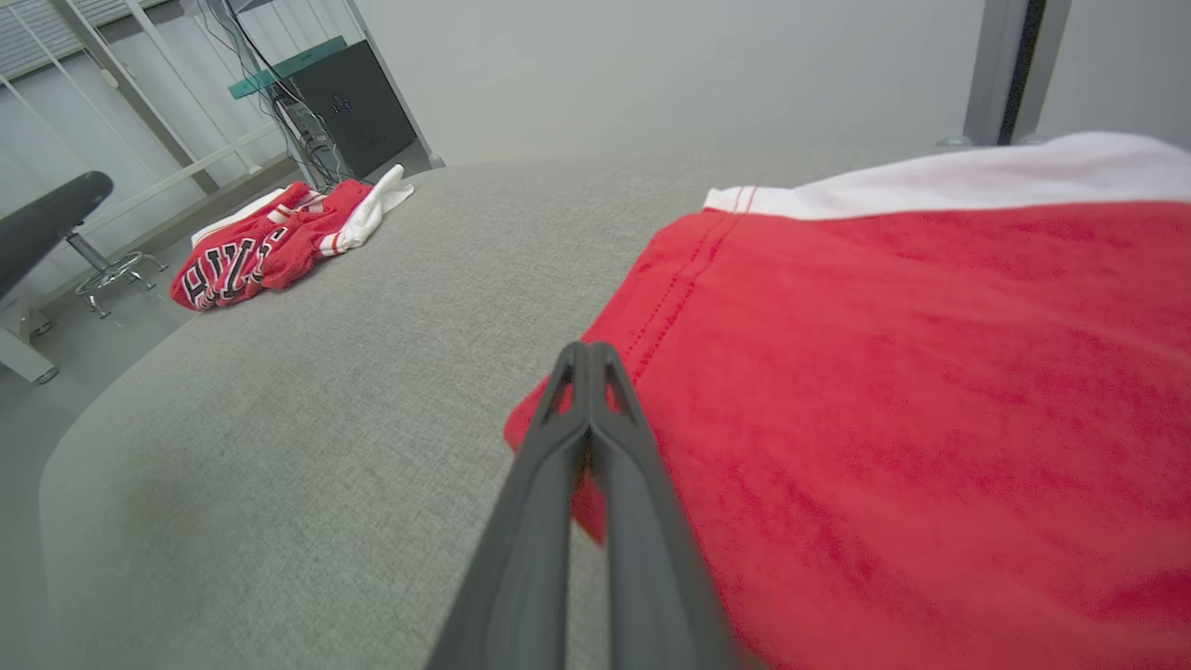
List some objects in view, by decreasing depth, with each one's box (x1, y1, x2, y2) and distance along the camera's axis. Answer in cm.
black office chair: [60, 172, 167, 318]; 205.1 cm
black computer tower: [289, 41, 416, 178]; 181.7 cm
teal box: [228, 36, 347, 100]; 159.6 cm
red and white cloth: [170, 165, 413, 311]; 38.2 cm
red and white cloth: [582, 134, 1191, 670]; 8.6 cm

